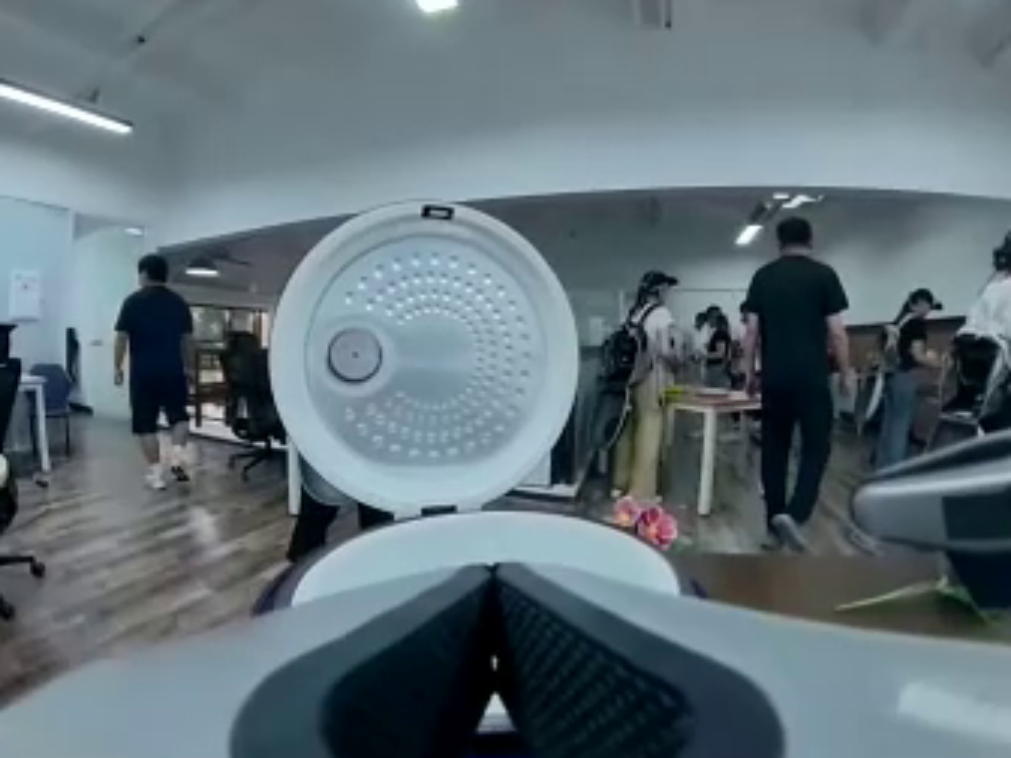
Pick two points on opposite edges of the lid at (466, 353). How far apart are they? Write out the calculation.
Real size ≈ 26.6 cm
Endpoints: (271, 371), (577, 343)
Size in pixels = √((577 - 271)² + (371 - 343)²) = 307 px
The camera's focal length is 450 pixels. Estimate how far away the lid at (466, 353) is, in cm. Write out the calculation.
Distance = focal length · real size / size in pixels = 450 · 26.6 / 307 = 39.0 cm
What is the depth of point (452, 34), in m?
3.225
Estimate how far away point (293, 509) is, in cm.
255.3
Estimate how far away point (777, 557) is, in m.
0.646
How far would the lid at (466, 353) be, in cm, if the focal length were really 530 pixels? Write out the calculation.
Distance = focal length · real size / size in pixels = 530 · 26.6 / 307 = 45.9 cm
